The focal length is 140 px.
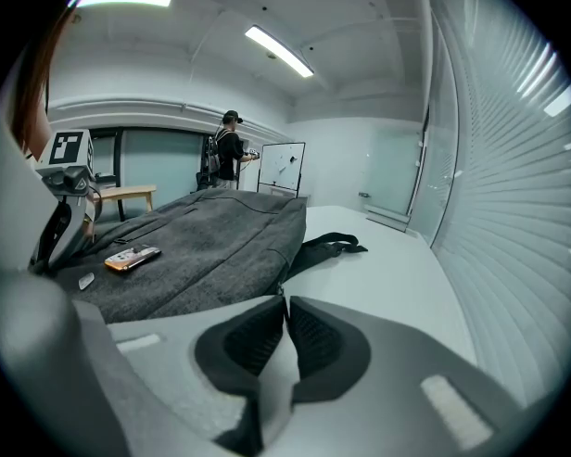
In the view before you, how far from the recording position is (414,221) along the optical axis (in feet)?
6.27

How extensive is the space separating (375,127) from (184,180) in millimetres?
4014

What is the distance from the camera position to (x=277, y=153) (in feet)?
9.40

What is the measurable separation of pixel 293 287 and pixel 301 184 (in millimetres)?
3467

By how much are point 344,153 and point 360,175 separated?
59.4 cm

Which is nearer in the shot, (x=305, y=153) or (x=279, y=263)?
(x=279, y=263)

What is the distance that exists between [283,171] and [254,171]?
0.97m

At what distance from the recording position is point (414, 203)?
1876mm

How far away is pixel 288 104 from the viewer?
10.525ft

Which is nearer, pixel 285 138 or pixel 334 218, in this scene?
pixel 334 218

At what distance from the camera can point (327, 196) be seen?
299.7cm

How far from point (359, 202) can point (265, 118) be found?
3.02 meters

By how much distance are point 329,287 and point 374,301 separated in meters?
0.07

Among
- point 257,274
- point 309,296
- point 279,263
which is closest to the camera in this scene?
point 257,274

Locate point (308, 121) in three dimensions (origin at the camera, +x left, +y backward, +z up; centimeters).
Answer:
(-56.5, -300.7, 269.0)

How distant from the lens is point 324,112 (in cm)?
267.1

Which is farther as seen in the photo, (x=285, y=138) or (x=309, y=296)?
(x=285, y=138)

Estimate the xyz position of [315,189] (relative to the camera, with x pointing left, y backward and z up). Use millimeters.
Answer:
(-704, -3174, 913)

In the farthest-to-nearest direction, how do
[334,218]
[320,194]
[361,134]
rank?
[320,194]
[361,134]
[334,218]

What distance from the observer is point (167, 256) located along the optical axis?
0.15m

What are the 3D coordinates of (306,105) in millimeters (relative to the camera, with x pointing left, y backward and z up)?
(-535, -2942, 3228)

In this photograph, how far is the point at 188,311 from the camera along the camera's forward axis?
7.4cm

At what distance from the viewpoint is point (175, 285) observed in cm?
9.9
